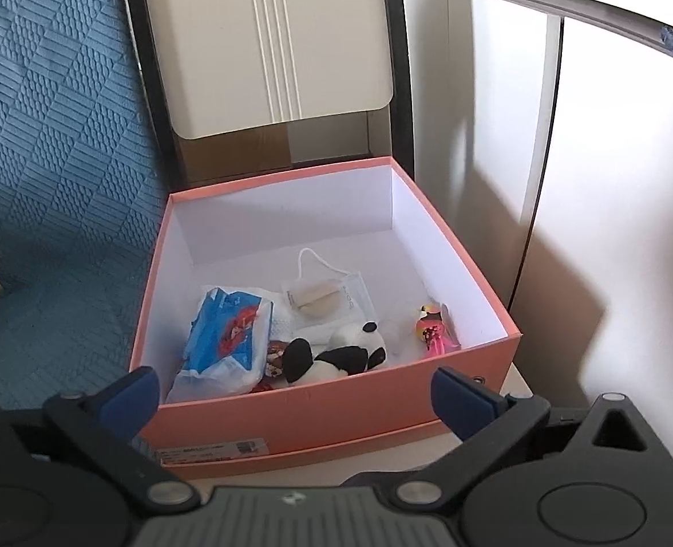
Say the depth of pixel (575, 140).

That's 36.1 cm.

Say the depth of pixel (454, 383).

That's 11.3 cm.

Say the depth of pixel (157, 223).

That's 54.8 cm.

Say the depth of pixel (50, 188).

That's 50.0 cm.

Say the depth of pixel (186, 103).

That's 47.7 cm.

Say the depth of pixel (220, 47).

That's 44.9 cm.

